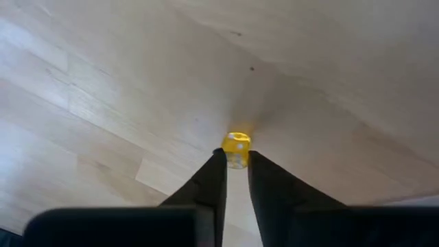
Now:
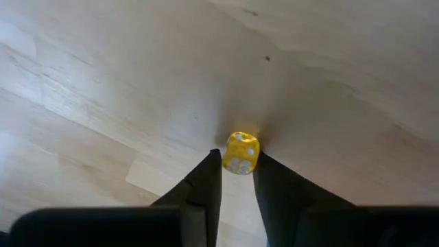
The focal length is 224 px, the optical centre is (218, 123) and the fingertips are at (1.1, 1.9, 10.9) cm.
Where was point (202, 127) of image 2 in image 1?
[203, 129]
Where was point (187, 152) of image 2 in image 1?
[190, 151]
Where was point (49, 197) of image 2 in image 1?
[64, 196]
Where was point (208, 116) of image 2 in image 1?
[208, 119]
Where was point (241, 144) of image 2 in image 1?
[234, 141]
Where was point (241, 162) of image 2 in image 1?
[234, 157]
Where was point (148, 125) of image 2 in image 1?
[156, 127]
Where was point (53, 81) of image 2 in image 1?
[78, 89]
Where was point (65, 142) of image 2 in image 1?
[84, 143]
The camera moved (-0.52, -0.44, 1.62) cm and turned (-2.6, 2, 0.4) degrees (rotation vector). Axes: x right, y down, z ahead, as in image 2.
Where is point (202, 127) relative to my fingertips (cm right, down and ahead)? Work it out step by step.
In image 1: (203, 129)
Lens distortion: small
Without the rotation = (203, 129) rotated by (2.6, -2, -0.4) degrees = (195, 119)
Disparity in y = 119 - 127 = -8 px, too small to triangulate
Depth by eye ≈ 10.2 cm
Right of the camera = (x - centre x) · depth / focal length = (202 - 218) · 10.2 / 224 = -0.7 cm
Down from the camera = (y - centre y) · depth / focal length = (127 - 123) · 10.2 / 224 = 0.2 cm
Offset = (right, down, depth) - fingertips = (-0.7, 0.2, 10.2) - (1.1, 1.9, 10.9) = (-1.8, -1.7, -0.7) cm
Between the fingers? maybe
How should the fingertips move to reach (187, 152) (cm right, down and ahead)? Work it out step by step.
In image 1: (190, 151)
Lens distortion: small
Without the rotation = (190, 151) rotated by (2.6, -2, -0.4) degrees = (182, 141)
Disparity in y = 141 - 152 = -11 px
Pixels from centre = 141 - 123 = 18 px
Depth = (focal length · move down - pixels from centre · move ahead) / disparity = (224 · (-0.44) - 18 · 1.62) / (-11) = (-98.56 - 29.16) / (-11) = -127.72 / (-11) = 11.6 cm
Right of the camera = (x - centre x) · depth / focal length = (187 - 218) · 11.6 / 224 = -1.6 cm
Down from the camera = (y - centre y) · depth / focal length = (152 - 123) · 11.6 / 224 = 1.5 cm
Offset = (right, down, depth) - fingertips = (-1.6, 1.5, 11.6) - (1.1, 1.9, 10.9) = (-2.7, -0.4, 0.7) cm
Between the fingers? maybe
